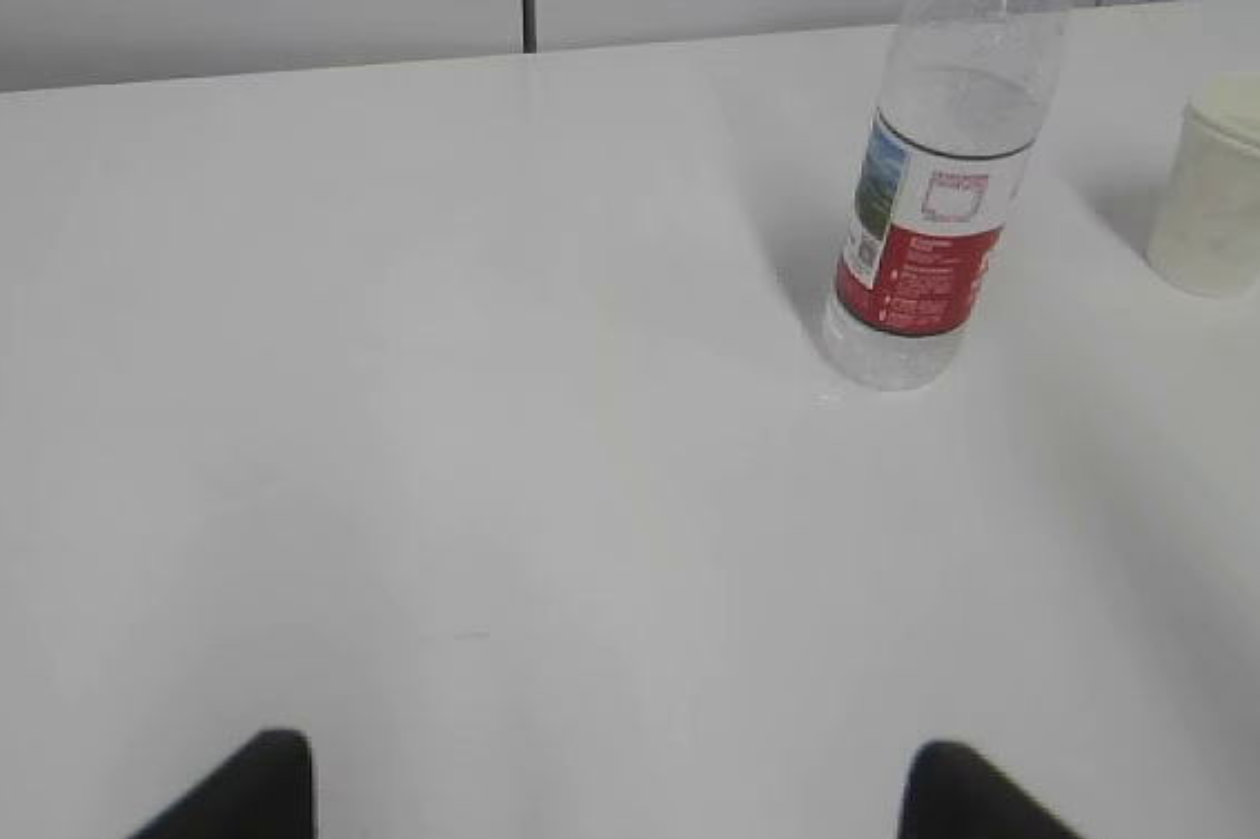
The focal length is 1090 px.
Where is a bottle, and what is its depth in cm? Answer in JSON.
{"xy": [933, 212], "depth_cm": 44.1}
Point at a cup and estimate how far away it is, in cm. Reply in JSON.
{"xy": [1232, 183], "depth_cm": 48.9}
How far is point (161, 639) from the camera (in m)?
0.401
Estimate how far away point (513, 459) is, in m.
0.465
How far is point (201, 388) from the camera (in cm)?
49.3
